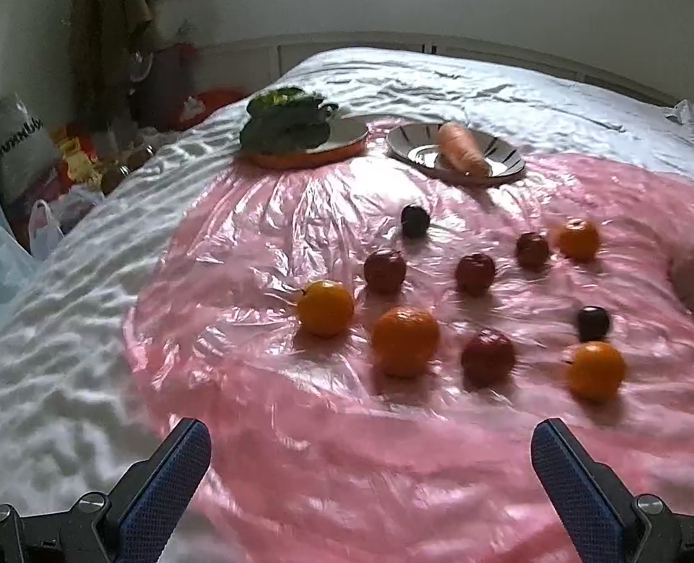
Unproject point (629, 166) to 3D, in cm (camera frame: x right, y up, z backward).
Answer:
(46.8, 20.6, -49.0)

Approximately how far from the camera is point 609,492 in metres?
0.059

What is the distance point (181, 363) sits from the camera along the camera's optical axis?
8.79 inches

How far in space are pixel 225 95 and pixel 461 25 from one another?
1.272 metres

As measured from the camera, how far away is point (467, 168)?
39.8cm

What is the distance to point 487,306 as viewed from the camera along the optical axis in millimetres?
269

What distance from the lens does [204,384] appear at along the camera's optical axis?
211 mm

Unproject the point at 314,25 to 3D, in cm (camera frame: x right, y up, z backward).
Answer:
(-18.4, 133.8, -165.3)

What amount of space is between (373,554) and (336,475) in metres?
0.045

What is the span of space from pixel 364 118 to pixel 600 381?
512mm

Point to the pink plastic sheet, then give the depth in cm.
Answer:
(427, 488), 16.0 cm

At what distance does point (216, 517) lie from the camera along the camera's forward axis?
0.149m

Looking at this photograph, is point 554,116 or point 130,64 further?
point 130,64

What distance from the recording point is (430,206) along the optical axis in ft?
1.197

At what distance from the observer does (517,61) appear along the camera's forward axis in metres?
1.581

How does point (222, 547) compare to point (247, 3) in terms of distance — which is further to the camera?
point (247, 3)

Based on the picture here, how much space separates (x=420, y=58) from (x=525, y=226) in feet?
3.534

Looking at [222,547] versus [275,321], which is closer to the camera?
[222,547]
